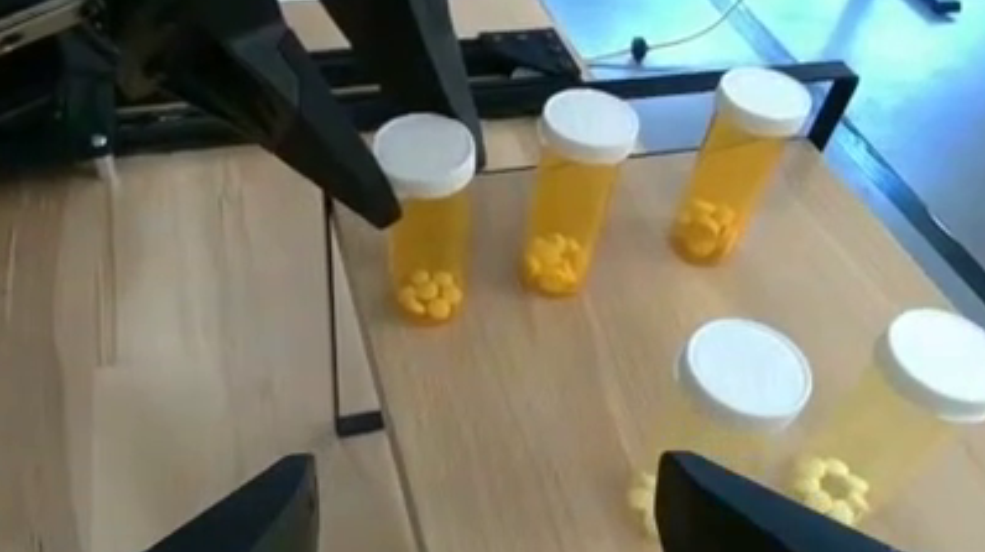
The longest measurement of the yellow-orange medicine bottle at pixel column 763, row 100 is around six centimetres.
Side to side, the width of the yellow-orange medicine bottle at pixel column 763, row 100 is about two centimetres.
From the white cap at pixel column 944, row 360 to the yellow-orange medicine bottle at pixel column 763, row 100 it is ten centimetres.
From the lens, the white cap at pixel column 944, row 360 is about seventeen centimetres away.
